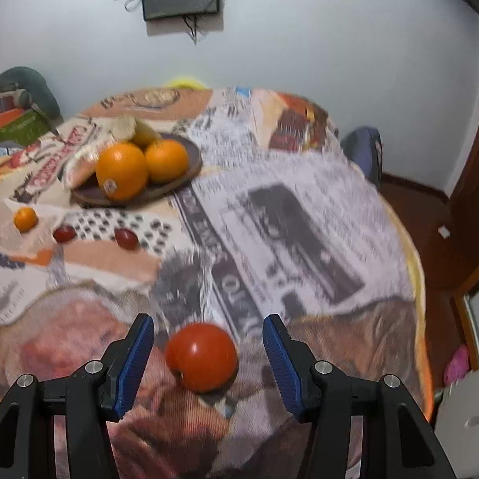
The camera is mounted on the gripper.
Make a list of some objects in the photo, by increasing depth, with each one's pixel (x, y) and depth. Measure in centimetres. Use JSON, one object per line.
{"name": "red tomato", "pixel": [203, 356], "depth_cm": 14.1}
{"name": "orange fruit", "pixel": [121, 172], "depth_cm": 22.8}
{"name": "dark red date", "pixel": [125, 238], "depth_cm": 23.1}
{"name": "dark red date", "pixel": [64, 233], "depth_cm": 23.3}
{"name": "orange fruit", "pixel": [25, 218], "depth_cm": 24.7}
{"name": "orange fruit", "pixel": [166, 160], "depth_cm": 26.8}
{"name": "brown plate", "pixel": [90, 193], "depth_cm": 28.0}
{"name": "dark blue backpack", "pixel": [363, 146], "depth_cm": 101.7}

